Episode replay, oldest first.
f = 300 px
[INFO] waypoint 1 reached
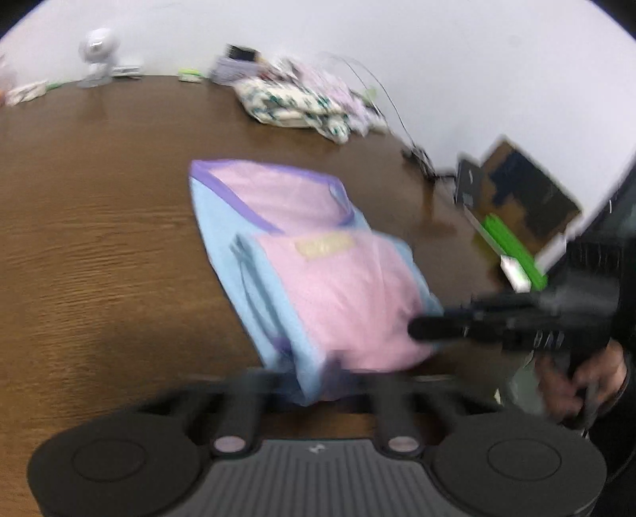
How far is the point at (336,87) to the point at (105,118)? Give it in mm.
487 millimeters.
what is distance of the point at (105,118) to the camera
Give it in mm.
280 millimeters.
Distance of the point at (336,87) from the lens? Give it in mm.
553 millimeters.
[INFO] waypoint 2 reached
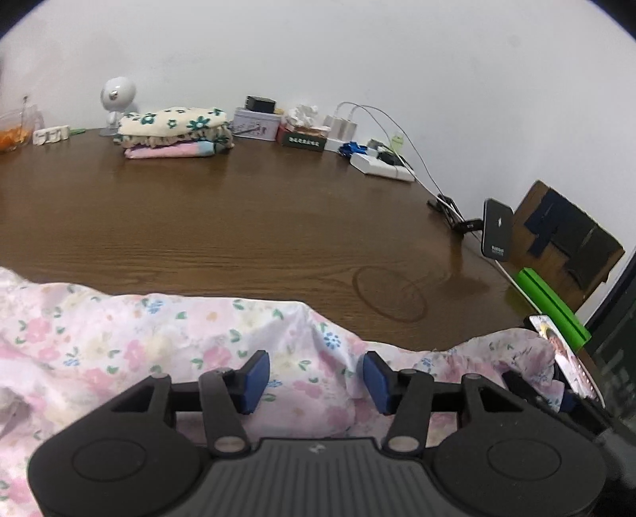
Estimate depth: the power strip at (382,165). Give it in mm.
595 millimeters.
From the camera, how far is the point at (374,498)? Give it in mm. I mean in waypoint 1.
42 millimeters.
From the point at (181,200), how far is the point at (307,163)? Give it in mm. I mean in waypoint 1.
195 millimeters.
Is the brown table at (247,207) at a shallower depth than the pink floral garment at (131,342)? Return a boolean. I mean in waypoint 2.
False
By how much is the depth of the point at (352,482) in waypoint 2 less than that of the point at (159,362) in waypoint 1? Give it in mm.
93 millimeters.
